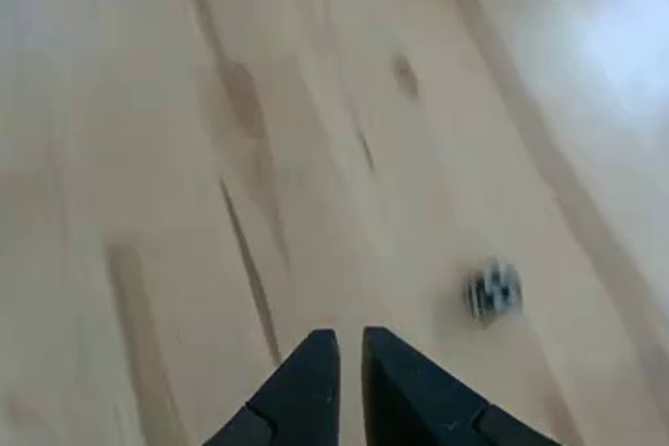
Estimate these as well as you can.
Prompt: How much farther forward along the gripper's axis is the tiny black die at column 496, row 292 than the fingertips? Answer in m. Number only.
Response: 0.09

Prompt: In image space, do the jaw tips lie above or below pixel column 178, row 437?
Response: above

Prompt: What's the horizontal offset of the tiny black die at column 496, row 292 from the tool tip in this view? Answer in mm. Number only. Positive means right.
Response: 55

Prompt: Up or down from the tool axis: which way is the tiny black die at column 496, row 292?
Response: down

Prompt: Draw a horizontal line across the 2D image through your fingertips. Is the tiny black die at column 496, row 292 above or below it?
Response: above

